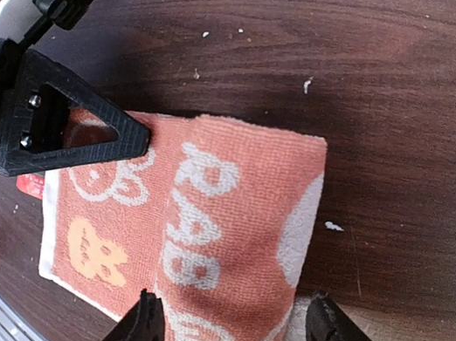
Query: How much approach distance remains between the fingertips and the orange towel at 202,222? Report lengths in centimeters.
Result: 2.0 centimeters
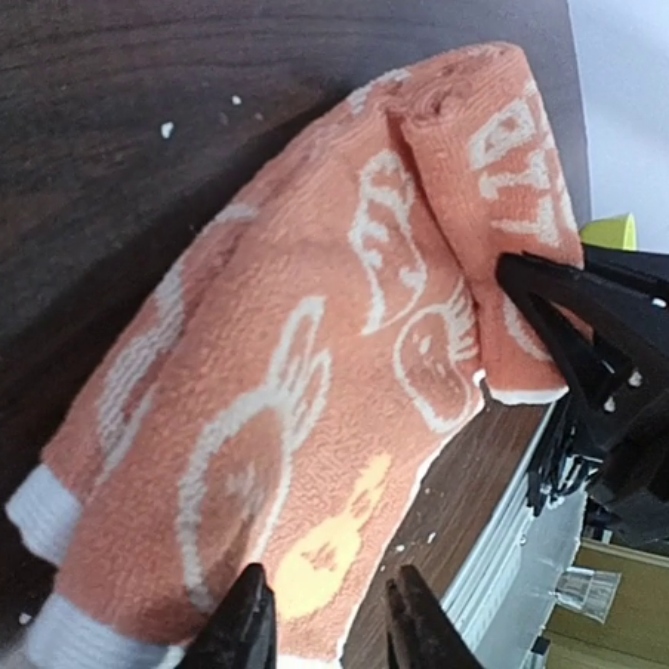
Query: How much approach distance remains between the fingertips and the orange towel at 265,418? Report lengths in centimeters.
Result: 1.6 centimeters
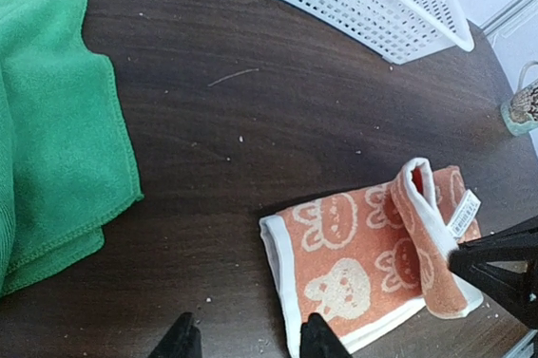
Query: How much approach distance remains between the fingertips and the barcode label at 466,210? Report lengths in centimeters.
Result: 8.9 centimeters
